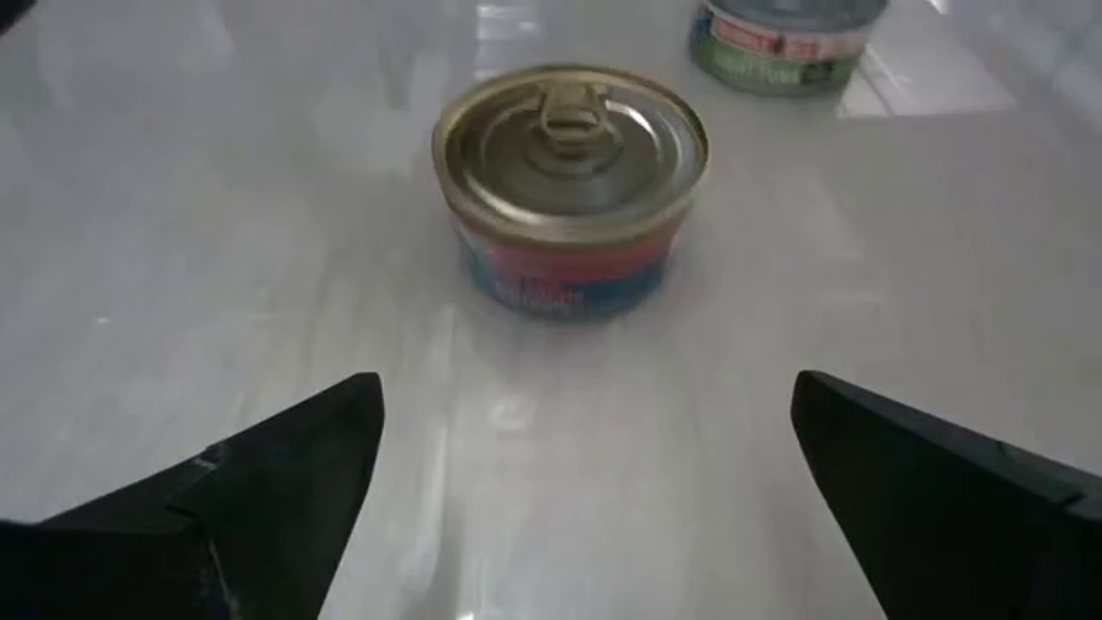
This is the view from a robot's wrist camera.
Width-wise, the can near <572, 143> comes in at 7.3 cm.
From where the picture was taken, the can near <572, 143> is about 17.8 cm away.
